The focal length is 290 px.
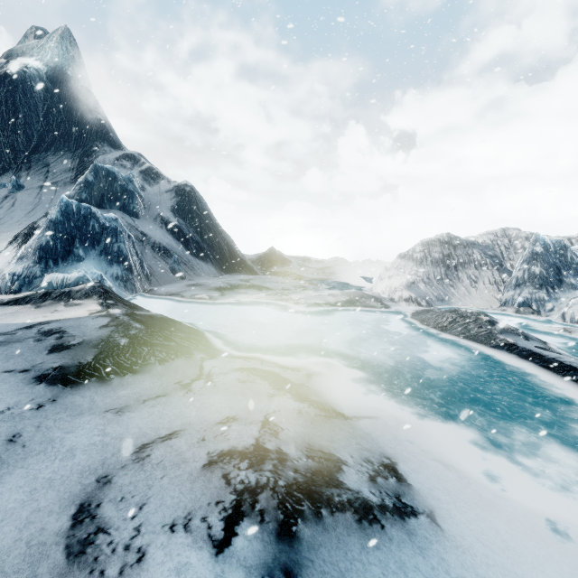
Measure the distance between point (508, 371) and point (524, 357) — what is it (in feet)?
3.78

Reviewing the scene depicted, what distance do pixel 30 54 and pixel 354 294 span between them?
55938mm

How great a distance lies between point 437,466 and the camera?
4172mm

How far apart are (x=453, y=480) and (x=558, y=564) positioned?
113 cm

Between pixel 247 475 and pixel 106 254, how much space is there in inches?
791

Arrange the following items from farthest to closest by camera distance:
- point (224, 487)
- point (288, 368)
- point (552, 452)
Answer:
point (288, 368), point (552, 452), point (224, 487)

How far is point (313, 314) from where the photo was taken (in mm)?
14914

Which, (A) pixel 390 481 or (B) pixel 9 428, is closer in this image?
(A) pixel 390 481

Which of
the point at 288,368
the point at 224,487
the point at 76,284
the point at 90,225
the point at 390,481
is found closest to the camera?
the point at 224,487

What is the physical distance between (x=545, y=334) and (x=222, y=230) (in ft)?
105

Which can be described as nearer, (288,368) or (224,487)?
(224,487)

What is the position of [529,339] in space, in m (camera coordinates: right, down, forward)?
(8.76, 1.83, 10.52)

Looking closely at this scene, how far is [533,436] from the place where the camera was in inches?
210

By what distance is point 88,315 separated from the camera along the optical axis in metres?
9.25

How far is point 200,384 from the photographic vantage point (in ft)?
19.1

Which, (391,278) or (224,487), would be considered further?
(391,278)

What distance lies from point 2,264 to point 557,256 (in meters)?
35.2

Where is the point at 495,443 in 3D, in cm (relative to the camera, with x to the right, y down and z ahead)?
(359, 269, 502)

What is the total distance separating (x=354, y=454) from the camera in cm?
408

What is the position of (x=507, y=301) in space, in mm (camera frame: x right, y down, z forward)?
(14162, 792, 18766)

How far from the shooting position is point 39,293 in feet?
38.8

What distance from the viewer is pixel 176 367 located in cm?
675

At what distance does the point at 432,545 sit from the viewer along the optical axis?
2.92 m
